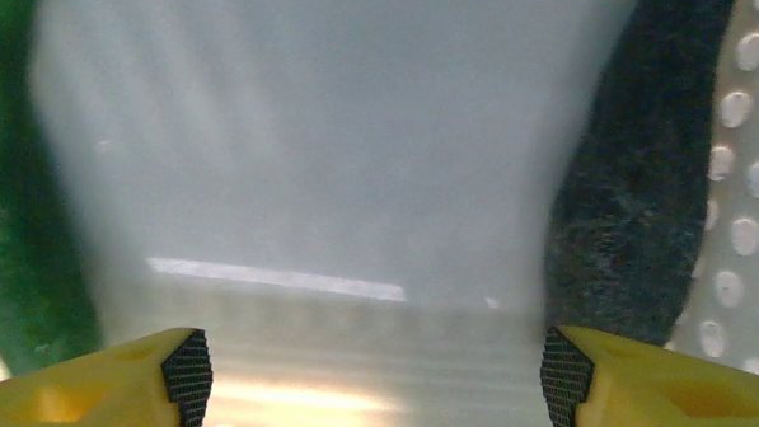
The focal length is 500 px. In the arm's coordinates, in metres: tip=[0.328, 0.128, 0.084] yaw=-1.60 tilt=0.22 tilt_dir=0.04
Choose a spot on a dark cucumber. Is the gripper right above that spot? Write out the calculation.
Dark cucumber: pixel (19, 252)
Spot straight below the gripper: (377, 226)
Offset right in the image ≈ -0.102 m
Offset up in the image ≈ 0.001 m
Image right, in the arm's axes = (cos(yaw), sin(yaw)) = (cos(-1.60), sin(-1.60)) = (-0.029, -1.000)
Image up, in the arm's axes = (-sin(yaw), cos(yaw)) = (1.000, -0.029)
Move = offset right · image right + offset up · image up = -0.102 · (-0.029, -1.000) + 0.001 · (1.000, -0.029) = (0.004, 0.102) m
Goal = tip + move = (0.328, 0.128) + (0.004, 0.102) = (0.332, 0.230) m
Distance to move = √(0.004² + 0.102²) = 0.102 m
Lined up (within 0.02 m)? 0.102 ≥ 0.02, so no
